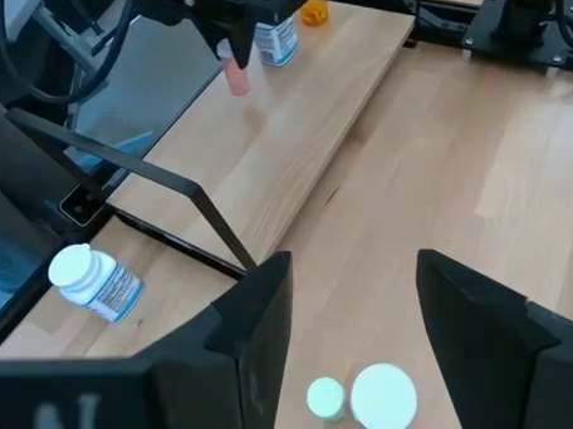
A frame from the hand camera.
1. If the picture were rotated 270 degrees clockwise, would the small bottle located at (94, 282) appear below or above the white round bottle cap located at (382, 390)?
Below.
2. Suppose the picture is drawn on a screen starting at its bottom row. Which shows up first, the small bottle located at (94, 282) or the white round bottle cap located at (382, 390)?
The white round bottle cap.
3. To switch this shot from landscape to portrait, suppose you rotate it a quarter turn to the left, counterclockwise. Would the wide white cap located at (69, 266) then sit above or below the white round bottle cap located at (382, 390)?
Below.
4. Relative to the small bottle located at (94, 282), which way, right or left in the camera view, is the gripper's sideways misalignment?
Right.
